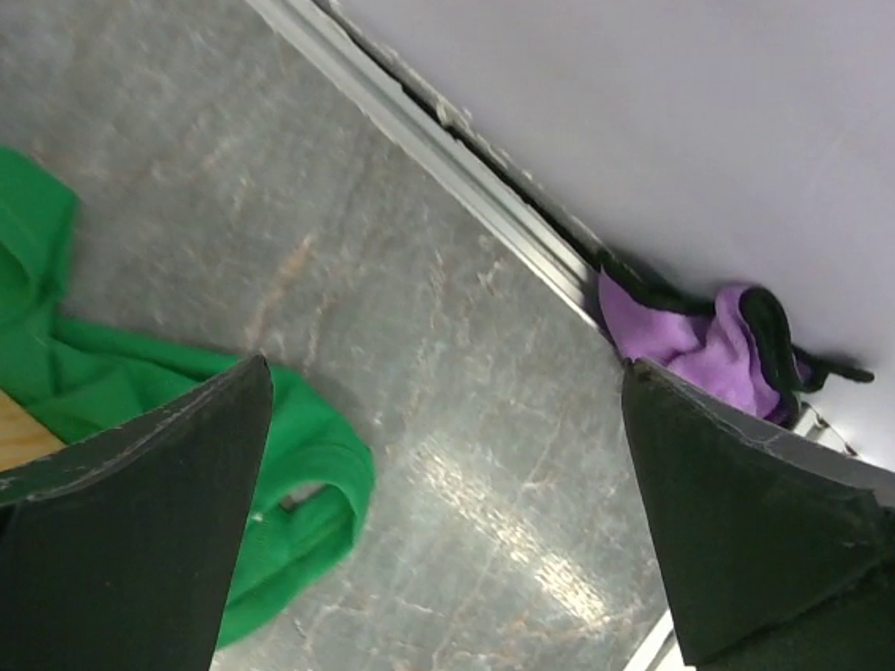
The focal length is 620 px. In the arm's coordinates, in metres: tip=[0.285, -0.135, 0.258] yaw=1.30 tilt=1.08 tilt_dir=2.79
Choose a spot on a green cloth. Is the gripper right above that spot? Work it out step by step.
Green cloth: pixel (84, 379)
Spot straight below the gripper: (387, 408)
Offset right in the picture ~ -0.169 m
Offset up in the picture ~ 0.014 m
Picture right, in the arm's axes = (cos(yaw), sin(yaw)) = (cos(1.30), sin(1.30)) = (0.267, 0.964)
Picture up, in the arm's axes = (-sin(yaw), cos(yaw)) = (-0.964, 0.267)
Move = offset right * picture right + offset up * picture up = -0.169 * (0.267, 0.964) + 0.014 * (-0.964, 0.267) = (-0.059, -0.159) m
New position = tip + move = (0.285, -0.135) + (-0.059, -0.159) = (0.226, -0.294) m
Distance to move = sqrt((-0.059)**2 + (-0.159)**2) = 0.170 m
Lined up (within 0.02 m)? 0.170 >= 0.02, so no
